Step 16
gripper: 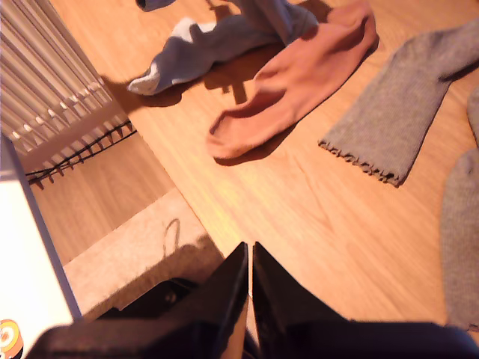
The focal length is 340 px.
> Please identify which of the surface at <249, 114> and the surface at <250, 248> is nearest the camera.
the surface at <250, 248>
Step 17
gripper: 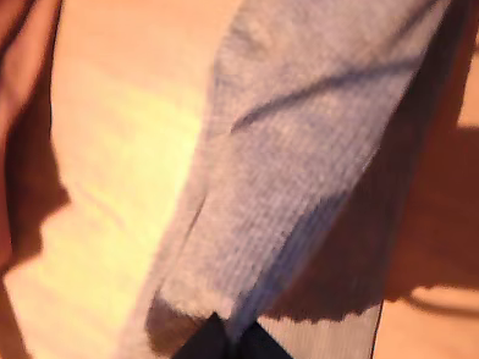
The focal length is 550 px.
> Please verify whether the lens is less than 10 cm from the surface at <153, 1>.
no
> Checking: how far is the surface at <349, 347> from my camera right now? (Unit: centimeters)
25 cm
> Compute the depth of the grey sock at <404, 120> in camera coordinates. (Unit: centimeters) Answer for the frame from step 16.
34 cm
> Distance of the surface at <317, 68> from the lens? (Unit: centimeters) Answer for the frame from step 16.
38 cm
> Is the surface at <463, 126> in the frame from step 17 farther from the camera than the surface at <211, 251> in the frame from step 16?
no
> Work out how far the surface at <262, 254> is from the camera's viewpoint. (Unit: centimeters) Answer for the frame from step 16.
12 cm
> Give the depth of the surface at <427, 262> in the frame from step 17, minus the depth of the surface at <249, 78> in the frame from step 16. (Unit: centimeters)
-17 cm
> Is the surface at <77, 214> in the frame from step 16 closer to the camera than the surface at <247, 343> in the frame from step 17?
no
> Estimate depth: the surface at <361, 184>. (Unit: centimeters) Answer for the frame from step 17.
24 cm
